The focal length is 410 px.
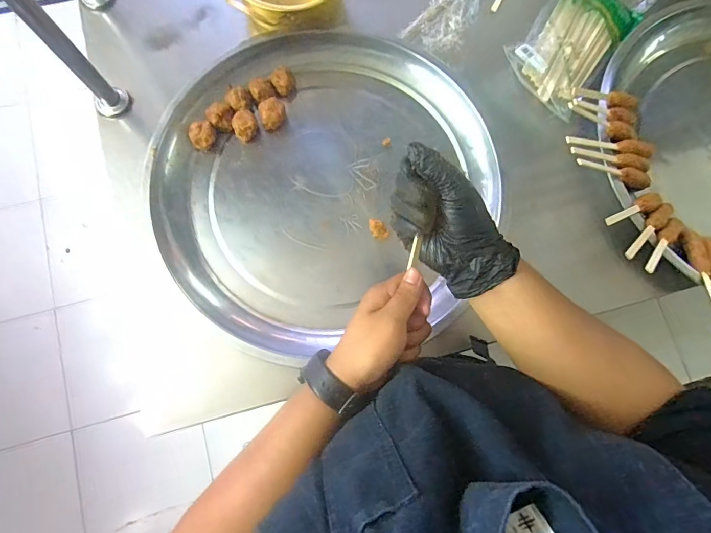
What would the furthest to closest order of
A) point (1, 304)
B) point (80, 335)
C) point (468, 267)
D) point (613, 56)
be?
point (1, 304), point (80, 335), point (613, 56), point (468, 267)

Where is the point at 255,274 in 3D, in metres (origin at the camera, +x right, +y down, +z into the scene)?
(-0.136, 0.010, 0.555)

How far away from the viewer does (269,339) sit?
20.44 inches

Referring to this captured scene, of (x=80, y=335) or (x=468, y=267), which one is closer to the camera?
(x=468, y=267)

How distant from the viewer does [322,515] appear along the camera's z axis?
0.242 m

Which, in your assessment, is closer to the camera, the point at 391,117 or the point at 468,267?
the point at 468,267

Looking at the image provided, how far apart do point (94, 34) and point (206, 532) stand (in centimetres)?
74.4

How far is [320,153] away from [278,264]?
0.177 m

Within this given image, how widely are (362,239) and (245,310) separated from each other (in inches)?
7.24

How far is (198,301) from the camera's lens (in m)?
0.520

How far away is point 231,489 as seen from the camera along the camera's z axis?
327 millimetres

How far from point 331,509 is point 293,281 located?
34.3 cm

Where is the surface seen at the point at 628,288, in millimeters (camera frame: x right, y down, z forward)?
(376, 31, 563)

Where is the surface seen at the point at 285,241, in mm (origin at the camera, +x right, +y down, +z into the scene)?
(-96, -35, 566)

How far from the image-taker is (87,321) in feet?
4.699

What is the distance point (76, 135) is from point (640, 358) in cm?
171.1

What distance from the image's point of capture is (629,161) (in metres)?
0.566

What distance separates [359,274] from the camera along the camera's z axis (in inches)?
21.99

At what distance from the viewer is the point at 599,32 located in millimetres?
645

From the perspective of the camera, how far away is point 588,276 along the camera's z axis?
0.589 metres

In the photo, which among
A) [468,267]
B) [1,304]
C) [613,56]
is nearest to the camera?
[468,267]

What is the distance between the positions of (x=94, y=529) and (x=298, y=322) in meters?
1.327

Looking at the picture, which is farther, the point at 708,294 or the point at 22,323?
the point at 22,323
